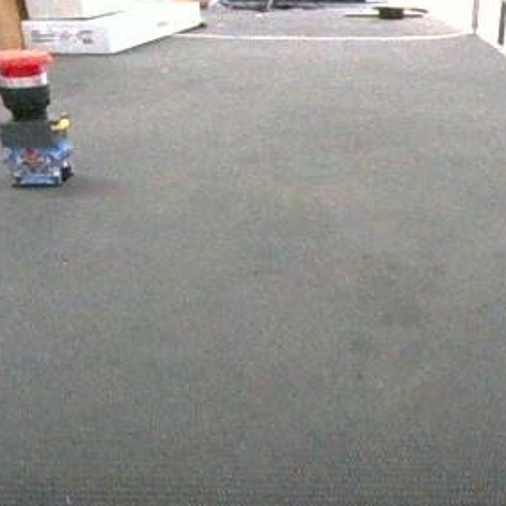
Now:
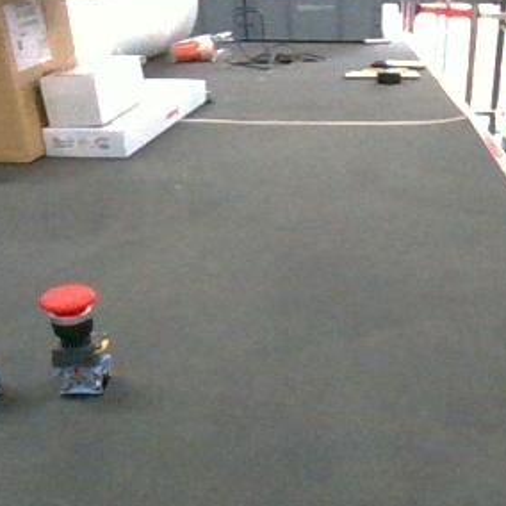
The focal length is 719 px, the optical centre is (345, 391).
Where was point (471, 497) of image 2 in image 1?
[500, 254]
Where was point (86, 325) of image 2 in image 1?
[41, 92]
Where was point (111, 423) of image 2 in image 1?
[68, 203]
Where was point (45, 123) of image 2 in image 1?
[24, 15]
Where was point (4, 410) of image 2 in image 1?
out of view
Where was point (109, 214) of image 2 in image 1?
[88, 84]
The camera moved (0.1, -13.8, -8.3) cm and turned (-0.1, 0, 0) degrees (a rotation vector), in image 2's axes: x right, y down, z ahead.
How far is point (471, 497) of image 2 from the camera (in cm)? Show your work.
In image 1: (500, 254)
Lens distortion: small
With the camera's turn undone = (500, 254) rotated by (0.1, 0, 0) degrees = (500, 253)
Disparity in y = 253 − 497 = -244 px
Pixels from centre = 253 − 391 = -138 px
Depth = (focal length × move down − pixels from centre × move ahead) / disparity = (719 × (-13.8) − (-138) × (-8.3)) / (-244) = (-9922.2 − 1145.4) / (-244) = -11067.6 / (-244) = 45.4 cm
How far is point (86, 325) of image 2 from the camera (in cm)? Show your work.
In image 1: (41, 92)
Lens distortion: small
With the camera's turn undone = (41, 92) rotated by (0.1, 0, 0) degrees = (41, 91)
Disparity in y = 91 − 325 = -234 px
Pixels from centre = 91 − 391 = -300 px
Depth = (focal length × move down − pixels from centre × move ahead) / disparity = (719 × (-13.8) − (-300) × (-8.3)) / (-234) = (-9922.2 − 2490) / (-234) = -12412.2 / (-234) = 53.0 cm
